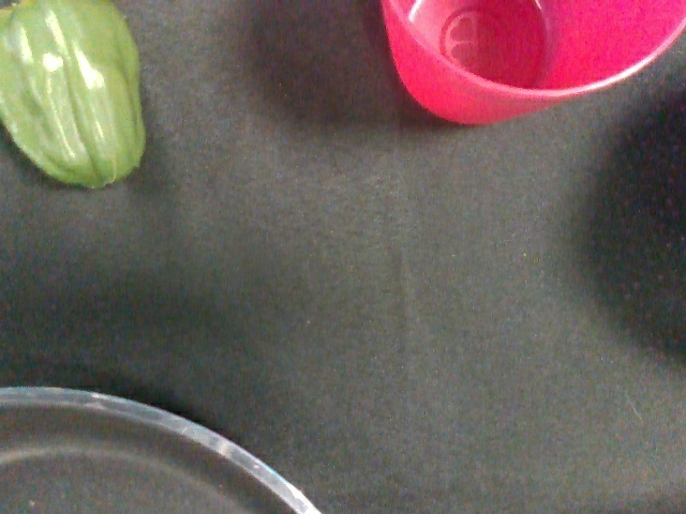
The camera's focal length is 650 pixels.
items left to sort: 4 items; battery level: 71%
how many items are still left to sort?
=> there are 4 items left to sort.
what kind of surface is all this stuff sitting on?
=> a plain dark grey surface
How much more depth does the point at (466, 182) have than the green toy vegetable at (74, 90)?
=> 3.7 cm
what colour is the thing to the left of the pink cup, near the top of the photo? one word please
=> green
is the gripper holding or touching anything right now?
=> no, there's nothing held or touched in view.
